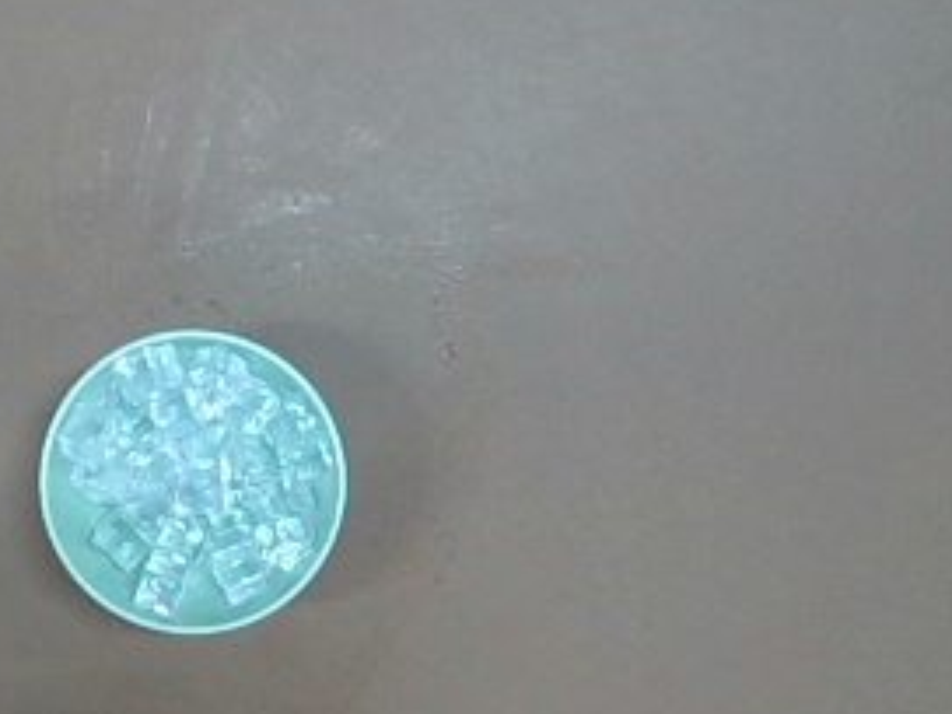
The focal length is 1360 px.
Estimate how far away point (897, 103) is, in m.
0.65
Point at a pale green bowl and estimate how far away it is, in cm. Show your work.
Location: (71, 512)
Edges: (192, 330), (192, 631)
Span in pixels = 631 - 330 = 301 px
Physical span: about 13.4 cm
Distance = focal length * physical span / span in pixels = 1360 * 13.4 / 301 = 60.5 cm
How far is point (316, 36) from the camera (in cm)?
63.9
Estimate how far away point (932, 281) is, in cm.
65.1
